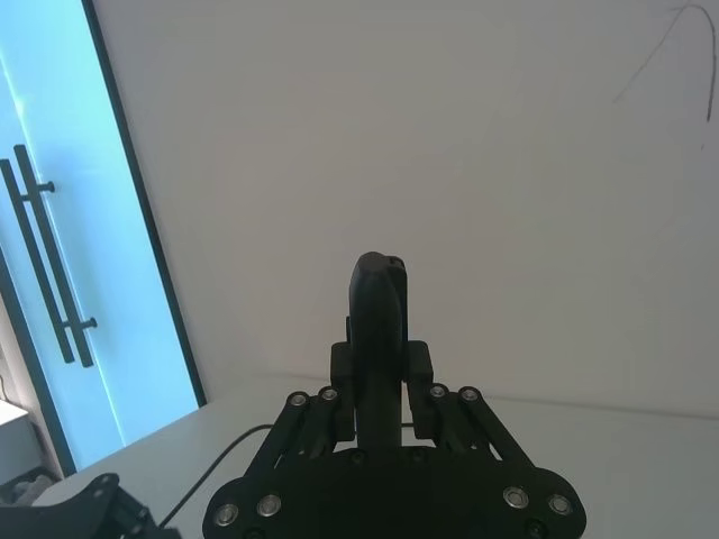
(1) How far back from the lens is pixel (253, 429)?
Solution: 0.685 m
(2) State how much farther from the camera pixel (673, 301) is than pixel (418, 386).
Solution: 0.345 m
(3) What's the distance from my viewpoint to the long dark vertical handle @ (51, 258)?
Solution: 1.642 m
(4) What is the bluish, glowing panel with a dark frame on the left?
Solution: A glass door
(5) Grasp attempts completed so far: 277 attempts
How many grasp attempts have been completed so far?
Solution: So far, 277 grasp attempts have been completed.
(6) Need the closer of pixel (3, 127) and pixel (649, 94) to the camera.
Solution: Pixel (649, 94)
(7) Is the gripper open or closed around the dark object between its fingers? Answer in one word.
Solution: Closed
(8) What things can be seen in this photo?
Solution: A black gripper with a dark rounded object between its fingers, a pale wall with dark marks, a pale surface, a dark cable, and a bluish glass door with long dark bars.
